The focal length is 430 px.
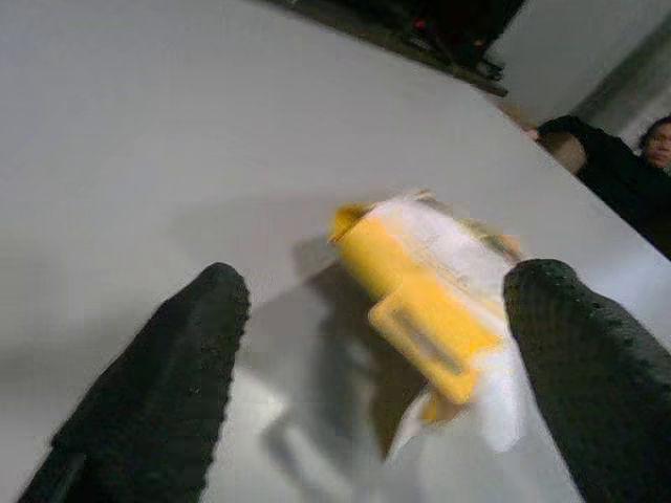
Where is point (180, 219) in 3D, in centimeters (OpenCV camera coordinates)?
(-7.5, -1.5, 20.2)

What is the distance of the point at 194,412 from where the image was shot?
0.070m

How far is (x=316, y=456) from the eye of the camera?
0.156 m

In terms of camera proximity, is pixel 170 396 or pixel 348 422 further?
pixel 348 422

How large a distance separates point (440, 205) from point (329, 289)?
0.255 ft

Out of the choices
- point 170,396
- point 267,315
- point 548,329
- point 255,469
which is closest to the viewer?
point 170,396

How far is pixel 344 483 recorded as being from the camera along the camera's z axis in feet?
0.504

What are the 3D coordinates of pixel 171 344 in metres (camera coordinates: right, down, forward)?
(-0.027, 0.015, 0.068)

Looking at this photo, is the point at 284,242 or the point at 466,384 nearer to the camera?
the point at 466,384

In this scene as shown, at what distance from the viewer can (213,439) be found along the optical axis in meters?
0.076

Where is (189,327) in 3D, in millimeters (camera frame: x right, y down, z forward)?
(-26, 13, 73)

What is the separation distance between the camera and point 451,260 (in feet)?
0.639

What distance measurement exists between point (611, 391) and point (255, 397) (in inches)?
4.85

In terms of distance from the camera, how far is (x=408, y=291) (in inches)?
6.45

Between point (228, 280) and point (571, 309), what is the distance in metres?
0.069

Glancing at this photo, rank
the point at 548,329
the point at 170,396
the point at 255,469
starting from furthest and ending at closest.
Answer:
the point at 255,469
the point at 548,329
the point at 170,396

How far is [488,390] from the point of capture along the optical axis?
15.5 centimetres

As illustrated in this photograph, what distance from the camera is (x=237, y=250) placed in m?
0.206

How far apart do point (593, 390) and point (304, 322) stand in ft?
0.459

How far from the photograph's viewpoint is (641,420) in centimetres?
6.1

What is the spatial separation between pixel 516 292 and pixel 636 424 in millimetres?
39

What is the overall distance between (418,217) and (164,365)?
0.531 feet

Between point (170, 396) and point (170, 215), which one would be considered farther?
point (170, 215)
